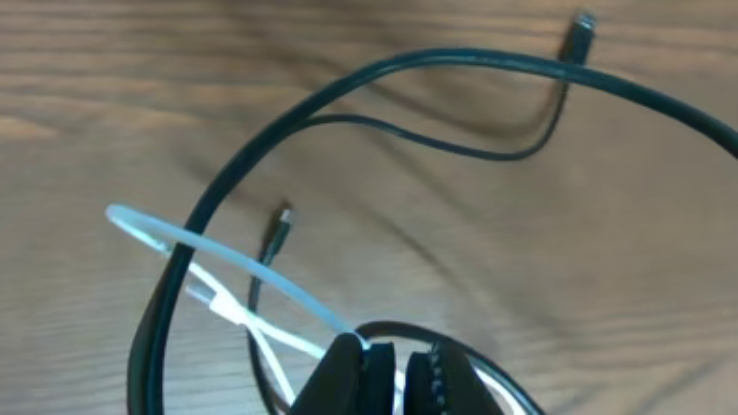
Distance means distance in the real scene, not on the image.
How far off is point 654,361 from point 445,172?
6.73 inches

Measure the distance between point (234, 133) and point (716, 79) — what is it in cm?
31.0

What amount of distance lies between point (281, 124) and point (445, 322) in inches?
5.70

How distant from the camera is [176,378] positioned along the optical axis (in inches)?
12.85

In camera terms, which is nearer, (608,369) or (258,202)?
(258,202)

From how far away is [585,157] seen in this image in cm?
36.6

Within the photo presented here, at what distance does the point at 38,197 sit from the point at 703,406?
39.8 centimetres

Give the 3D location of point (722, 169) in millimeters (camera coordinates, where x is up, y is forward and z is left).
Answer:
(25, 379, -228)

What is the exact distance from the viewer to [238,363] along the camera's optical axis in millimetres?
331

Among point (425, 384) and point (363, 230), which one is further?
point (363, 230)

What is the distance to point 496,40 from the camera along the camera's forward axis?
0.36m

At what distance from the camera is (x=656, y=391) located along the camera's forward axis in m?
0.36

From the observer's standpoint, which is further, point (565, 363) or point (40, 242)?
point (565, 363)

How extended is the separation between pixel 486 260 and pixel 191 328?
0.17 meters

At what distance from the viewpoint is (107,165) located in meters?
0.33

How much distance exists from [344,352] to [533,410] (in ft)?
0.97

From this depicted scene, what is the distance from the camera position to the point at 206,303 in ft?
1.08

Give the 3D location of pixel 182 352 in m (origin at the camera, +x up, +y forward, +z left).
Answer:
(-0.075, 0.327, 0.097)

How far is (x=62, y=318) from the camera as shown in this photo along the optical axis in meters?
0.32

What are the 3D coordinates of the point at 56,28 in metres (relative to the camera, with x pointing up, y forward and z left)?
(0.097, 0.327, 0.168)

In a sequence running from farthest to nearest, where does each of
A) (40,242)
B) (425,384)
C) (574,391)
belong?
1. (574,391)
2. (40,242)
3. (425,384)

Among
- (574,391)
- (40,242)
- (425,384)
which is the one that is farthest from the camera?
(574,391)

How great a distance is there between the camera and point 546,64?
1.188 ft
